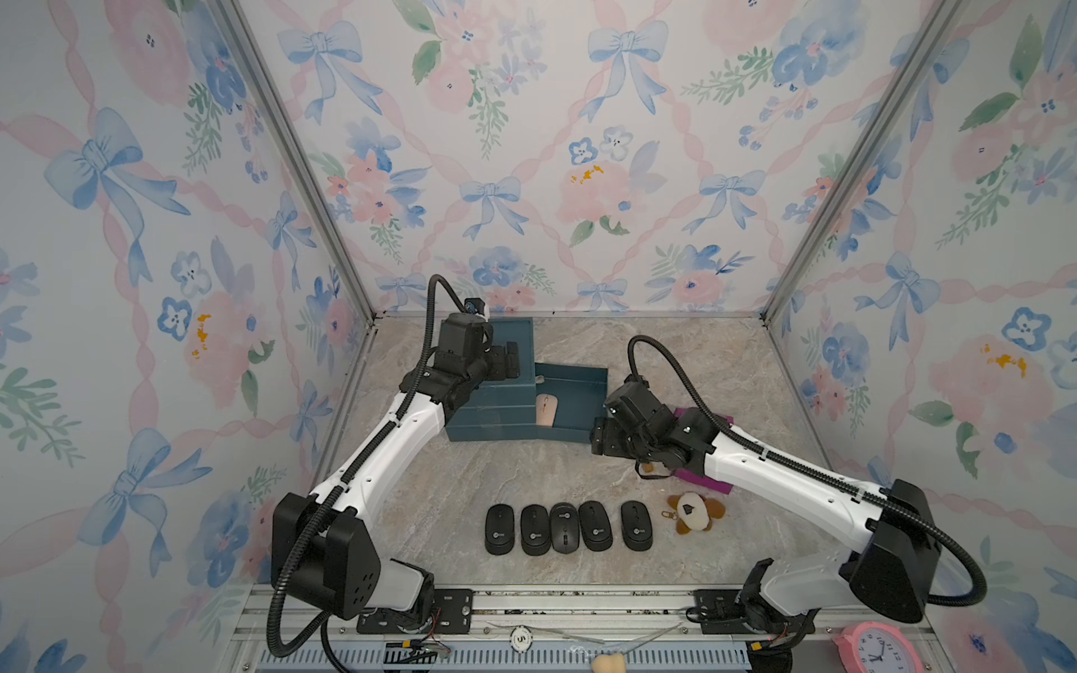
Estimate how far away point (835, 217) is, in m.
0.990
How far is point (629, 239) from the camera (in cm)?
108.5
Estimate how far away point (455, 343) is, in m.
0.614
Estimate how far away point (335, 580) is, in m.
0.415
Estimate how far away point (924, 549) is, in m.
0.445
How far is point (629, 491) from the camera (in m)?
0.907
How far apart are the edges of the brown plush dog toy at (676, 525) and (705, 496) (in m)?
0.084
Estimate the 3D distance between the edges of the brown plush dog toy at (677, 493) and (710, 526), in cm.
8.7
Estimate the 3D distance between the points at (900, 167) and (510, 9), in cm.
79.1
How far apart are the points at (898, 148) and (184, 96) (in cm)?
125.2
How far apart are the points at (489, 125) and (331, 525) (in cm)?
80.8
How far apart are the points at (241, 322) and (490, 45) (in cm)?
67.7
